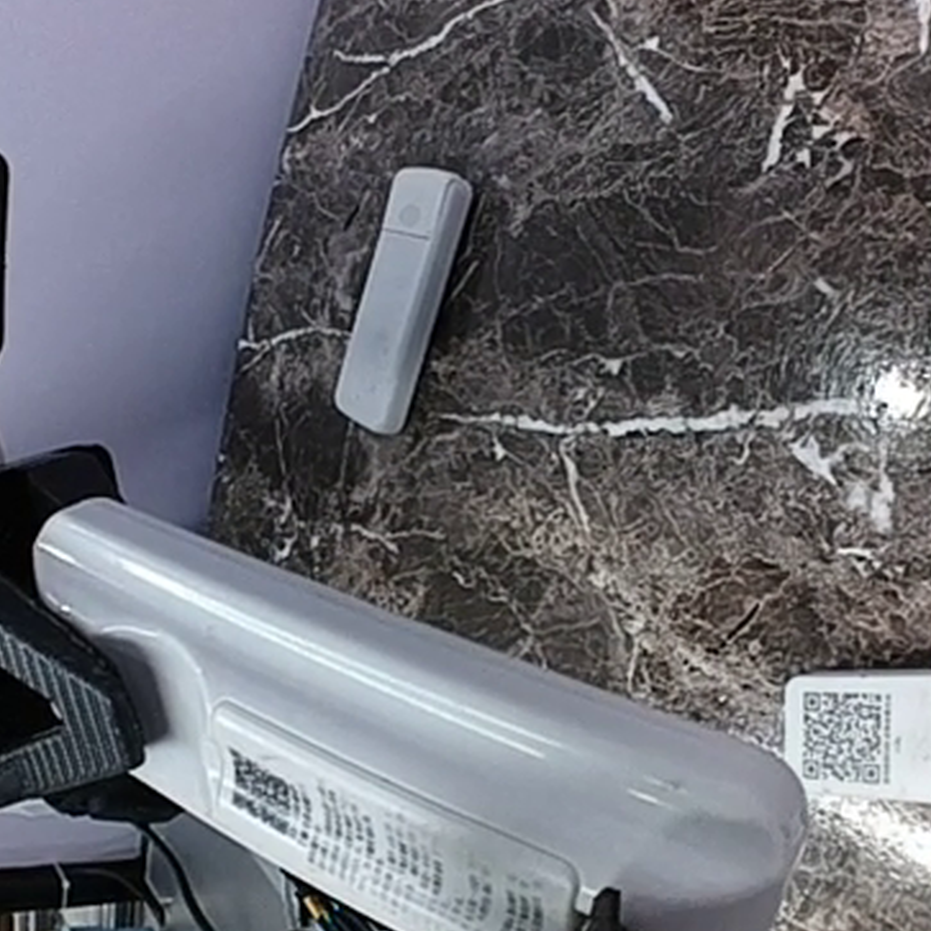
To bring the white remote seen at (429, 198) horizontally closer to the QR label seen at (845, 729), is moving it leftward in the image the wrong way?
Yes
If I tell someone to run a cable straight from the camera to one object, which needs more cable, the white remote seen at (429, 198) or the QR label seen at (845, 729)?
The white remote
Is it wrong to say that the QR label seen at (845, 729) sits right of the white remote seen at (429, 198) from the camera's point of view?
No
